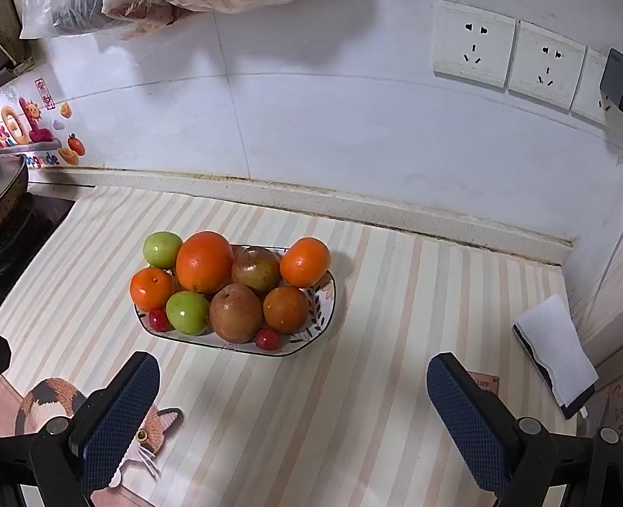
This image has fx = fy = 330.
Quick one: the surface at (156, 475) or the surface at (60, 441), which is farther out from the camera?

surface at (156, 475)

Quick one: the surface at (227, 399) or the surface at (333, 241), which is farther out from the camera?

surface at (333, 241)

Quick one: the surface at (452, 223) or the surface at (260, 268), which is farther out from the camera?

surface at (452, 223)

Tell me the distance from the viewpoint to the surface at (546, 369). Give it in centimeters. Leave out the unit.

32.7

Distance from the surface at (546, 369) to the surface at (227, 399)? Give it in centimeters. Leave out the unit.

40.1

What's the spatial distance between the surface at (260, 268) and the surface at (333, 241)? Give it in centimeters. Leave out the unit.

14.6

